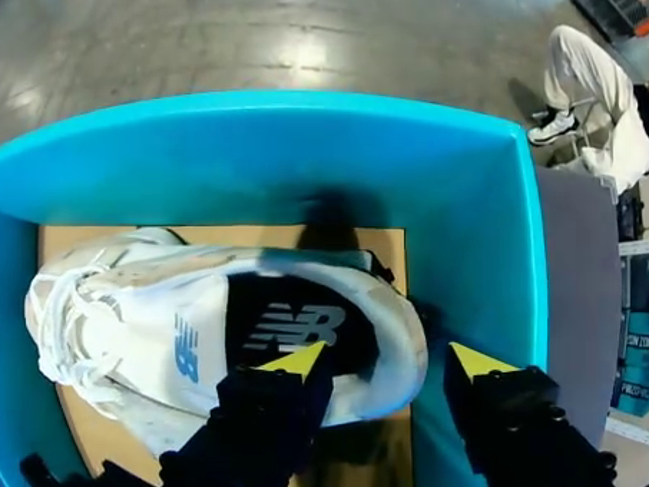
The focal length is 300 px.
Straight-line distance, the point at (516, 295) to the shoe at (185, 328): 13 cm.
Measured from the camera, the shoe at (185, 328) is 11 cm away.
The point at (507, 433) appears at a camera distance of 5 cm.
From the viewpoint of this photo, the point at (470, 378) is 8 cm away.
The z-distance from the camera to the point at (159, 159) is 11 cm.
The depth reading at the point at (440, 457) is 16 cm.
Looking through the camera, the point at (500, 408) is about 6 cm away.
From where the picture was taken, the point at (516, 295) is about 10 cm away.
